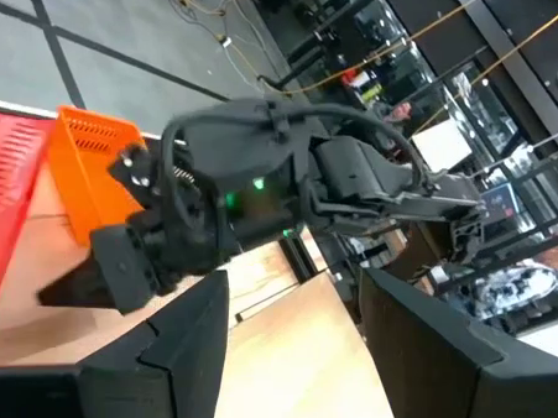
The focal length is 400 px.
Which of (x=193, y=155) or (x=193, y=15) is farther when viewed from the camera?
(x=193, y=15)

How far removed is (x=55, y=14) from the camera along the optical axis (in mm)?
2032

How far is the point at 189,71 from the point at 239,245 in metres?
3.04

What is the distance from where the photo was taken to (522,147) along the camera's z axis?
4.44m

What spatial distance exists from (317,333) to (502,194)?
3.27 m

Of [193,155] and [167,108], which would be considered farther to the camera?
[167,108]

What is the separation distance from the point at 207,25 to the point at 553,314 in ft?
15.48

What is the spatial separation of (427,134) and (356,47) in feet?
8.91

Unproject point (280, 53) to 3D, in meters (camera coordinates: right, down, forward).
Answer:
(0.009, -1.966, 5.120)

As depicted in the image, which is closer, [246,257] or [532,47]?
[246,257]

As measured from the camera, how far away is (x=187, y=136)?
0.25 meters

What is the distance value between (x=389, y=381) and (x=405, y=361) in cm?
1.0

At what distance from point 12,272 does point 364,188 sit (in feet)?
1.00

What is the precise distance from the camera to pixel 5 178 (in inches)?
10.04

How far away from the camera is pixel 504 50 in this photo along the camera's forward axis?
4332 millimetres

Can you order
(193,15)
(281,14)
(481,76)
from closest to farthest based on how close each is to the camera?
(193,15) → (481,76) → (281,14)

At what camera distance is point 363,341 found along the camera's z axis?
0.52m

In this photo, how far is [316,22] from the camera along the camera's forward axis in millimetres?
4794

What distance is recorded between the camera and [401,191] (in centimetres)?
34.1

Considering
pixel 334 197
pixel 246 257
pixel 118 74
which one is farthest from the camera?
pixel 118 74

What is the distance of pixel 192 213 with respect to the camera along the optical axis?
281 mm

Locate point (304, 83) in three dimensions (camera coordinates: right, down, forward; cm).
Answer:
(30.3, -150.0, 484.6)

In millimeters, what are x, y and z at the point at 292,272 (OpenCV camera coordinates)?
(26, 127, 796)
